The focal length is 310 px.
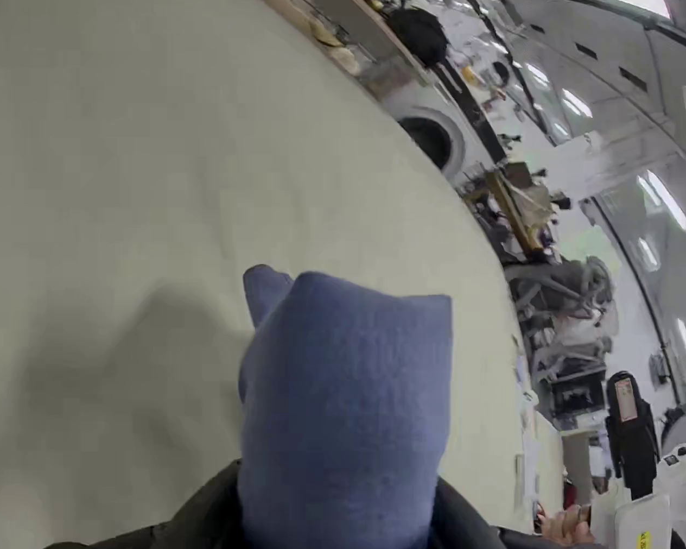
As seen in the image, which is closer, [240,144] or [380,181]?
[240,144]

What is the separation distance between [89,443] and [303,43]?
841mm

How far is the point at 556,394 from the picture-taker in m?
5.229

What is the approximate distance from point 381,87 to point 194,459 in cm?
140.8

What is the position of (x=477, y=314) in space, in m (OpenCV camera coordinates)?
(0.339, 0.094, 0.727)

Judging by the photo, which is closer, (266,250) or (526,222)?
(266,250)

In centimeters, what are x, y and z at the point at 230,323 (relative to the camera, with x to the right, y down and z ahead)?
(-8.2, 3.5, 21.5)

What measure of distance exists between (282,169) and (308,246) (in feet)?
0.322

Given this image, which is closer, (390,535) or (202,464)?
(390,535)

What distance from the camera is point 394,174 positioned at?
643mm

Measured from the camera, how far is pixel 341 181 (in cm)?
43.4

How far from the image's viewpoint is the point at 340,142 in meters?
0.495

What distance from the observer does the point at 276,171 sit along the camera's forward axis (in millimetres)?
326

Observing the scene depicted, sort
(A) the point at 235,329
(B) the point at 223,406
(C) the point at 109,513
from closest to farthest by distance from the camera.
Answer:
(C) the point at 109,513 → (B) the point at 223,406 → (A) the point at 235,329

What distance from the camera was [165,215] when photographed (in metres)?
0.203

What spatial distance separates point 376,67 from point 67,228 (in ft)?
4.297

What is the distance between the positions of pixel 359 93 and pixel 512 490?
1.109 m

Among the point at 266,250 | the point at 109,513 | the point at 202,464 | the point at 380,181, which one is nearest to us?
the point at 109,513

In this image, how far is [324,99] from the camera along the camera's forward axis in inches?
21.03

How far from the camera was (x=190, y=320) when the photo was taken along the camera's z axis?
0.626 ft

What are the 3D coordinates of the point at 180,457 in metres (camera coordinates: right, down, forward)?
(-0.099, 0.110, 0.148)

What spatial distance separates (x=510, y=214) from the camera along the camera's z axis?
5.028 feet

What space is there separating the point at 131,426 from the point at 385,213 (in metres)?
0.459
